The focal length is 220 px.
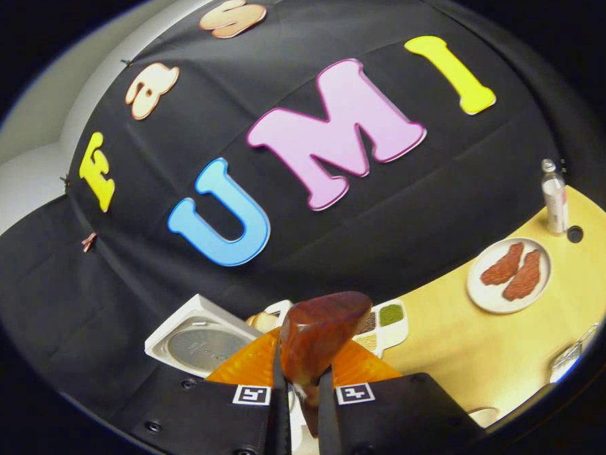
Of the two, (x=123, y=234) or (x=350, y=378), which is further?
(x=123, y=234)

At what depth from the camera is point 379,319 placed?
0.491m

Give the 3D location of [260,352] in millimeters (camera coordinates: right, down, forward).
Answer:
(-23, 77, 100)

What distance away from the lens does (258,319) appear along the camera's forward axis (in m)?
0.507

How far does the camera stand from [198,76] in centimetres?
43.4

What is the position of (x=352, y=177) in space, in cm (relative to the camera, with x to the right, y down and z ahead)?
(11.9, -13.9, 51.0)

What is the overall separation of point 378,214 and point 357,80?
1.289 feet

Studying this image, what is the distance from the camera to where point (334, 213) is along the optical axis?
0.554 metres

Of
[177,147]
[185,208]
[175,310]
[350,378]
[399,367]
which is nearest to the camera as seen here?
[350,378]

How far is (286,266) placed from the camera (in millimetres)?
637

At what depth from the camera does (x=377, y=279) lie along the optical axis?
613 millimetres

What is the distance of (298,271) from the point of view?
639 mm

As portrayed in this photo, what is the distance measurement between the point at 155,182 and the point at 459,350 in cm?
93.0

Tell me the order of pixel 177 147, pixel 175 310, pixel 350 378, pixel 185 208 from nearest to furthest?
pixel 350 378, pixel 177 147, pixel 185 208, pixel 175 310

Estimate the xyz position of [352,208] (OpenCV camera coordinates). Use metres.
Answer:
(0.124, -0.055, 0.541)

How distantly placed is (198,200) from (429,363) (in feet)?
2.423

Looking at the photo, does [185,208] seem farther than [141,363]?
No

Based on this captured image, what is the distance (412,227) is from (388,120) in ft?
1.042

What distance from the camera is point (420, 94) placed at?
39.2 centimetres

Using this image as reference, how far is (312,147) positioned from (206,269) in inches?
22.19

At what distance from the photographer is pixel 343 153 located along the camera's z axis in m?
0.490

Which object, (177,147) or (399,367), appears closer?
(399,367)

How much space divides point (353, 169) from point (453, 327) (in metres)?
0.466
